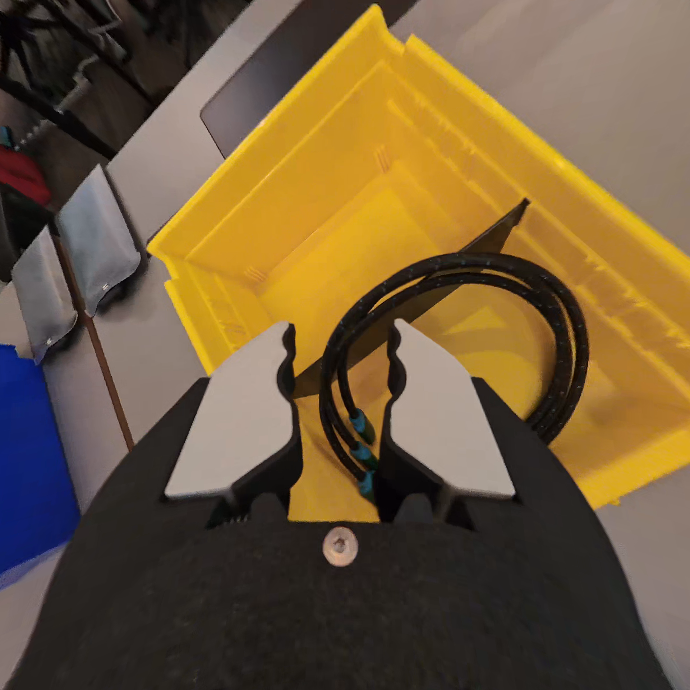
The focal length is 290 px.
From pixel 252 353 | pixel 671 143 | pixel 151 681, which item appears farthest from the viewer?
pixel 671 143

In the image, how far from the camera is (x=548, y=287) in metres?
0.158

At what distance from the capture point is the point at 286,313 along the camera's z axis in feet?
0.933

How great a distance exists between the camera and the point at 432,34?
0.867 ft

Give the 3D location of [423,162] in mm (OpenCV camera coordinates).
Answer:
(60, -141, 223)

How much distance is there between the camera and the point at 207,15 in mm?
1373

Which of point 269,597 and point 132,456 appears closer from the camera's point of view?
point 269,597

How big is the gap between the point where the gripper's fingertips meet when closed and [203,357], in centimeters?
10.0

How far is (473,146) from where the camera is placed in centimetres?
16.6

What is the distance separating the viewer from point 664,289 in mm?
121

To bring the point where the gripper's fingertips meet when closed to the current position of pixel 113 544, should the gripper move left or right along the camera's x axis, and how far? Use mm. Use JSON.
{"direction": "left", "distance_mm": 41}

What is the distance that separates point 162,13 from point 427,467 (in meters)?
2.338

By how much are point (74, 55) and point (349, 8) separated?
2538mm

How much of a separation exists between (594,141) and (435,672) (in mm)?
311

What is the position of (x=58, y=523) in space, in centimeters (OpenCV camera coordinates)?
(-34.9, 21.7, 35.2)

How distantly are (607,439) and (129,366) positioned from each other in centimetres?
45.9

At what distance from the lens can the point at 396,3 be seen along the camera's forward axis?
28.0 cm

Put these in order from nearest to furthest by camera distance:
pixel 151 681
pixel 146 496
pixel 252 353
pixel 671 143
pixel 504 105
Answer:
pixel 151 681 < pixel 146 496 < pixel 252 353 < pixel 671 143 < pixel 504 105

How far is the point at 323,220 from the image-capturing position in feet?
0.903

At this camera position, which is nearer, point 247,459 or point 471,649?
point 471,649

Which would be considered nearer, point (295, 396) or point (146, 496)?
point (146, 496)

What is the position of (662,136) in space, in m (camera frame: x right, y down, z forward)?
(0.218, -0.144, 0.199)

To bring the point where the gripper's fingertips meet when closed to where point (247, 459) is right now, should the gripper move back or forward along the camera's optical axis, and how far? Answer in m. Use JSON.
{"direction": "back", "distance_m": 0.076}

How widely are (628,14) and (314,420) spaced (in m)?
0.383

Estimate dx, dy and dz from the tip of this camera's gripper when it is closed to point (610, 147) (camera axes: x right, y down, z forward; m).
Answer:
(0.193, -0.133, 0.065)

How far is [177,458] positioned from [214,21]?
2.088 m

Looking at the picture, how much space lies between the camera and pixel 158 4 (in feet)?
4.494
